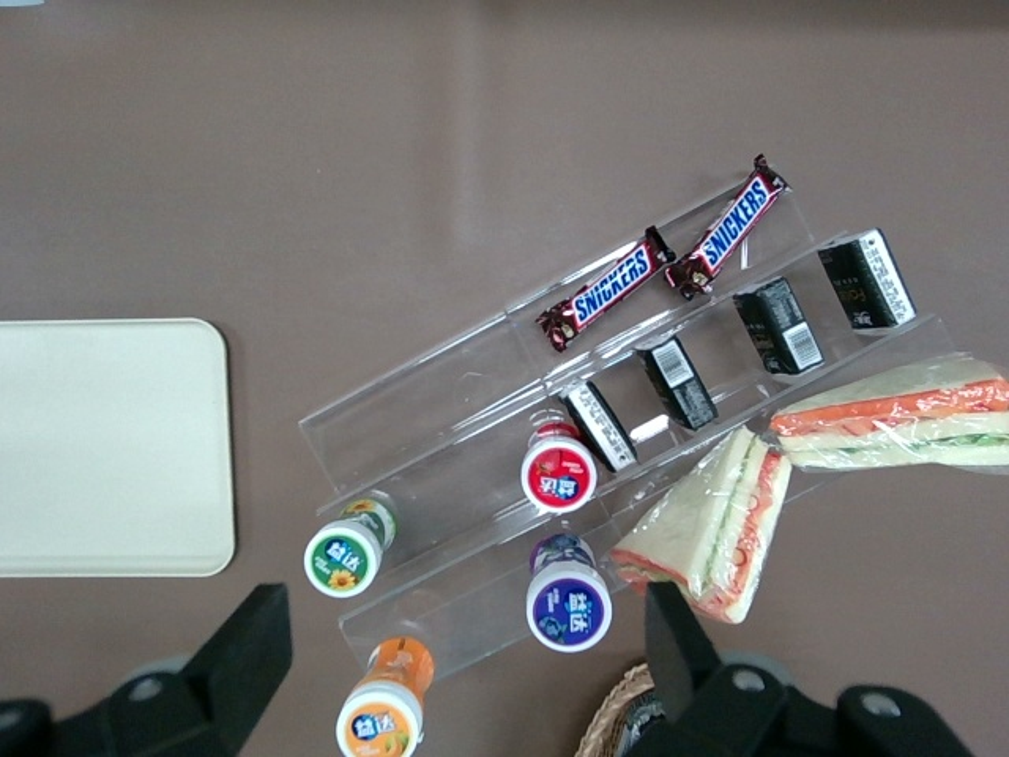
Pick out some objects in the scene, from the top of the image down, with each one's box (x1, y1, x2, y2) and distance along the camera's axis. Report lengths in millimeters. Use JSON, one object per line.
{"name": "chocolate bar", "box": [665, 155, 788, 300], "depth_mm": 552}
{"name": "clear plastic tray", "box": [301, 194, 952, 678], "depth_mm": 610}
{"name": "chocolate bar", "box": [536, 227, 675, 352], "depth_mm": 558}
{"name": "small black box", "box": [818, 229, 916, 330], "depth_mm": 485}
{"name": "small black box", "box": [733, 278, 823, 375], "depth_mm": 453}
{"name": "white rectangular tray", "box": [0, 319, 235, 576], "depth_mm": 622}
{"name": "small black box", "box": [635, 336, 717, 431], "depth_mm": 460}
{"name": "wrapped sandwich", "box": [771, 355, 1009, 470], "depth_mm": 368}
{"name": "small black box", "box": [561, 382, 637, 472], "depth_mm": 466}
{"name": "wrapped sandwich", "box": [610, 427, 791, 623], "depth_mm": 377}
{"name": "orange capped bottle", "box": [336, 636, 435, 757], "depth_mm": 395}
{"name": "wicker basket", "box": [575, 664, 654, 757], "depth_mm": 587}

